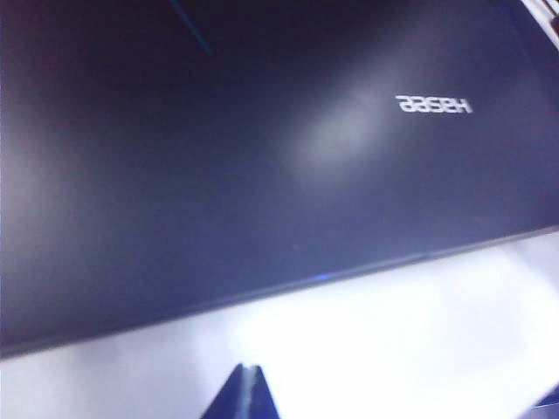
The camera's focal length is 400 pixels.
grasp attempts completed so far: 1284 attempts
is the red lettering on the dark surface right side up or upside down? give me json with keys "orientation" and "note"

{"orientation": "upside down", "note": "the lettering is whitish silver, not red"}

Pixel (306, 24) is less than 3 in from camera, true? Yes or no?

no

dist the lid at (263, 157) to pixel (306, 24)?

3.4 in

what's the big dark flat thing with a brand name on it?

it looks like a laptop, seen from the lid side.

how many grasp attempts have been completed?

1284 attempts

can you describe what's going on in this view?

a dark laptop lid with a hasee logo fills most of the view, resting on a bright white surface. the logo appears upside down, and there's a soft glare on the lid. a dark pointed tip, probably part of the gripper, pokes in at the bottom.

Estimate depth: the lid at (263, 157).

5.9 in

